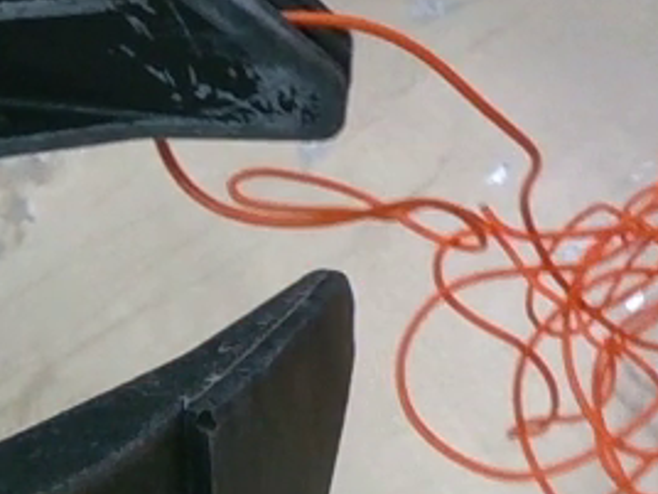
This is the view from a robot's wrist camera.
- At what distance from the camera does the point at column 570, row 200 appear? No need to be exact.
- 34 centimeters.
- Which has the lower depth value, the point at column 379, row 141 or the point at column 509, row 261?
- The point at column 509, row 261.
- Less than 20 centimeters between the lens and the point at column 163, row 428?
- Yes.
